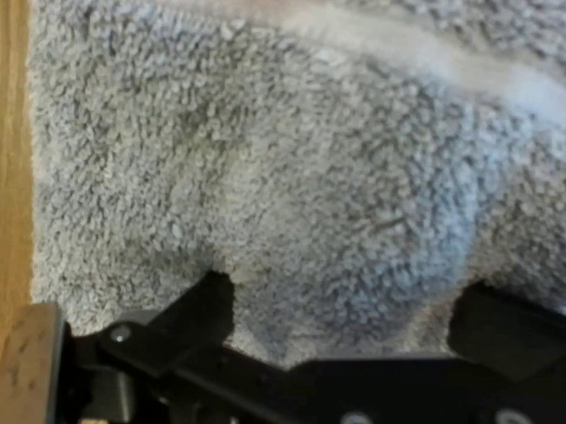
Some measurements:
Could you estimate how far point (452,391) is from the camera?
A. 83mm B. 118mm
A. 83mm
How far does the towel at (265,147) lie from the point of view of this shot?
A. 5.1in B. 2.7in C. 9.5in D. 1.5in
A. 5.1in
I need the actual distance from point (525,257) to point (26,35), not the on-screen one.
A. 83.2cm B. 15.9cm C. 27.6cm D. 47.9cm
B. 15.9cm
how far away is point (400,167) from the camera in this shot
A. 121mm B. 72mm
A. 121mm
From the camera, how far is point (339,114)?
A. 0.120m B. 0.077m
A. 0.120m
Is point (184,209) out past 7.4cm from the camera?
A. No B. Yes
B. Yes
